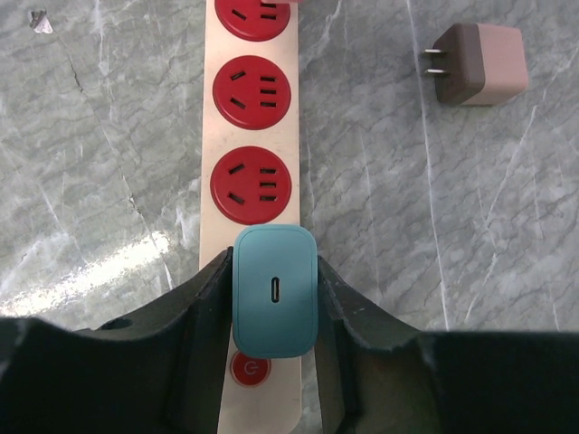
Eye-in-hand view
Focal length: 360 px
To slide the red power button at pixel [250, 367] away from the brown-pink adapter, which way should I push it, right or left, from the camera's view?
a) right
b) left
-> b
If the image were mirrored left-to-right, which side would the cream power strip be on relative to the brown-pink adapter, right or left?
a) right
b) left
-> a
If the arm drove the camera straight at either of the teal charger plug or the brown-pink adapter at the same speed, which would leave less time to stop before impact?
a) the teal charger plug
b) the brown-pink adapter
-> a
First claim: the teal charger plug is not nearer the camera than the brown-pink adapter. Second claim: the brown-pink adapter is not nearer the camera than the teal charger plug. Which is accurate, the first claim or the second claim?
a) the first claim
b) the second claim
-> b
